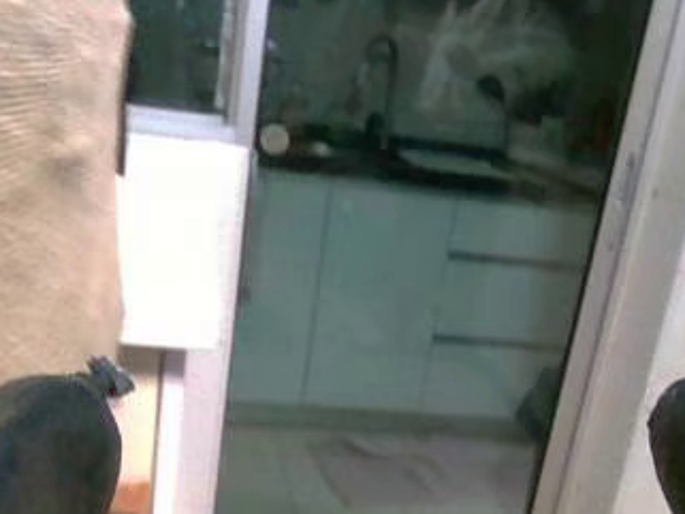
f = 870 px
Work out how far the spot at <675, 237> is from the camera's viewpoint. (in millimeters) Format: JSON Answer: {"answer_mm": 1190}
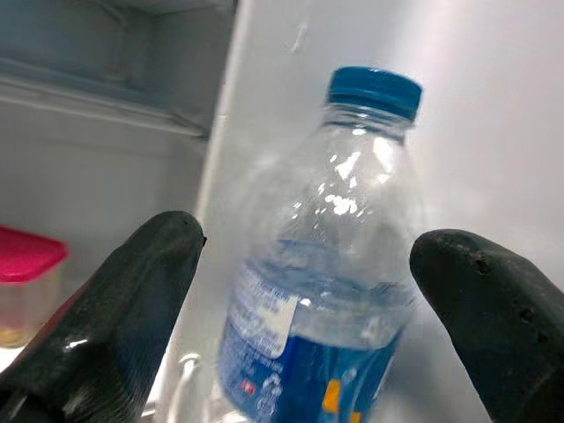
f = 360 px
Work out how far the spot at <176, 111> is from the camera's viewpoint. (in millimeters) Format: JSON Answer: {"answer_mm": 393}
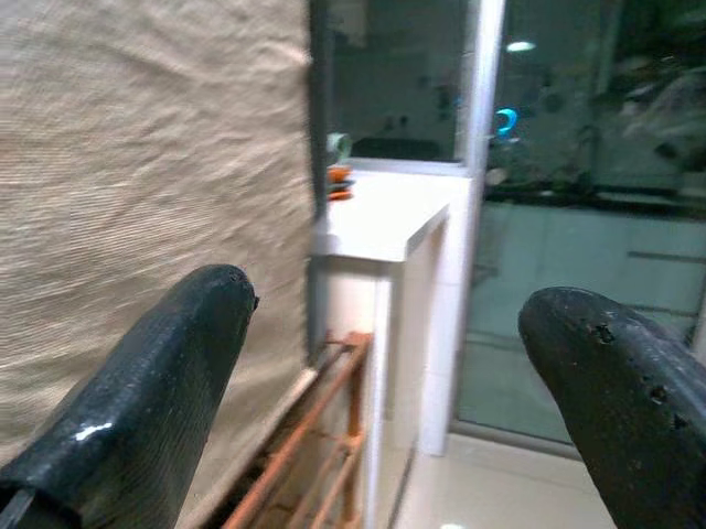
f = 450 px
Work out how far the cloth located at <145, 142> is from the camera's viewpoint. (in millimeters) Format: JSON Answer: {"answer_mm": 256}
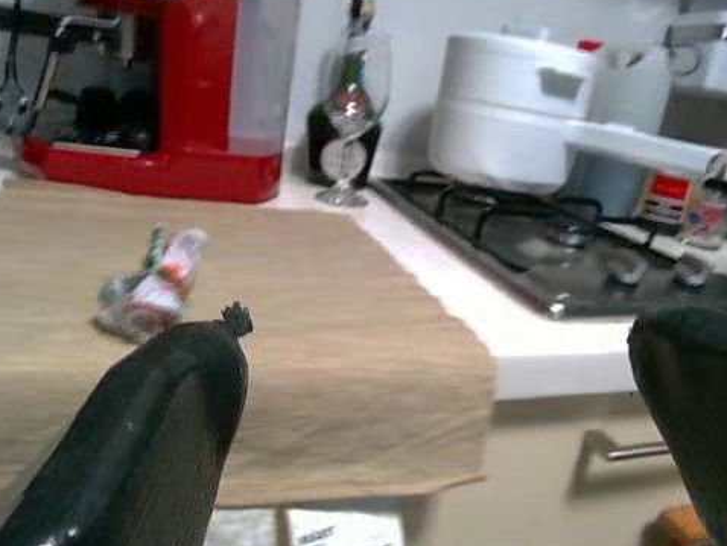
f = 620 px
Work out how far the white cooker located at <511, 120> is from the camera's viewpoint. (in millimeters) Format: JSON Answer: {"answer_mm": 685}
